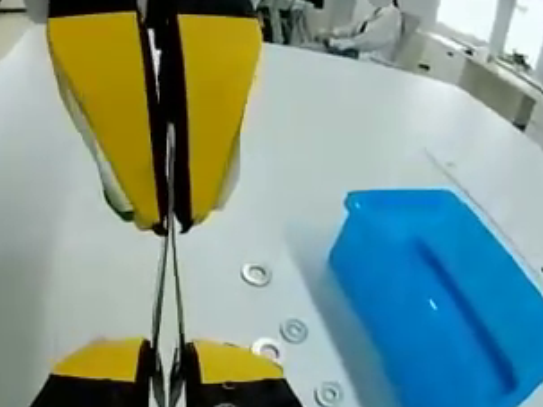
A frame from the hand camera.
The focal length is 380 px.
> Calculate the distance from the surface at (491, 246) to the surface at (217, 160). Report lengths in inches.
10.2 inches
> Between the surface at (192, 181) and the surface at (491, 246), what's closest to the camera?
the surface at (192, 181)
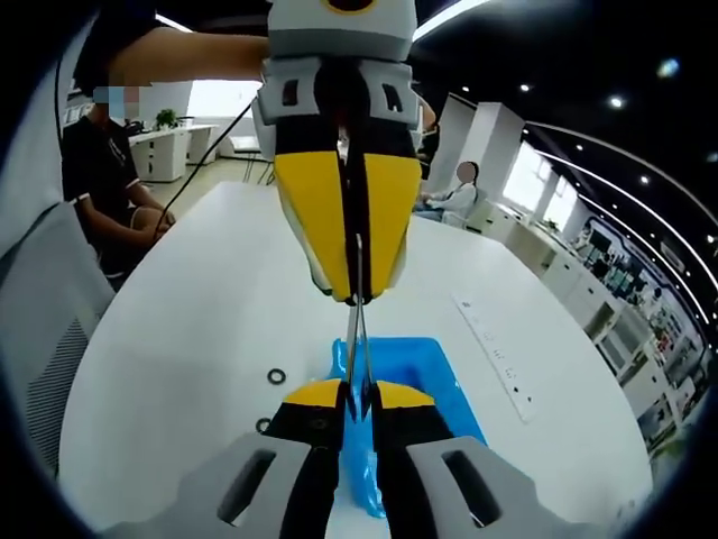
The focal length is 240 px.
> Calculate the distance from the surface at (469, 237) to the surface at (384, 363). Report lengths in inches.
29.5 inches
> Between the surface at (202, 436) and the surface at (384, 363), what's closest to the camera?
the surface at (202, 436)
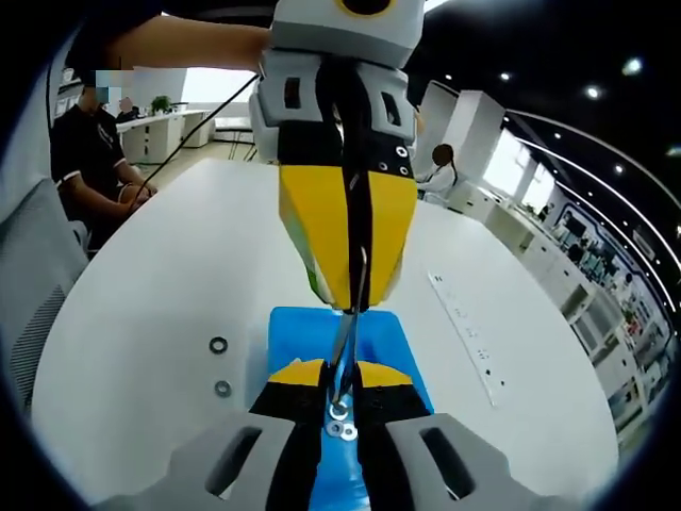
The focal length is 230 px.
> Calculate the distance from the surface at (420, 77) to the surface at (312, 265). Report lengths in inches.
76.0 inches
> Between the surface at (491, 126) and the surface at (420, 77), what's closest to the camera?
the surface at (420, 77)
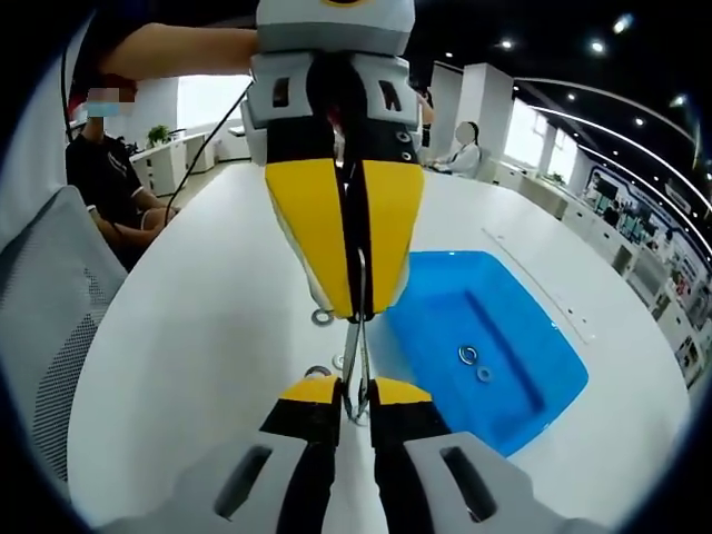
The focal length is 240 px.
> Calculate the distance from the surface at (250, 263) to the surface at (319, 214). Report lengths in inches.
8.2 inches
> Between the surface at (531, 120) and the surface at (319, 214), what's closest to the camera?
the surface at (319, 214)
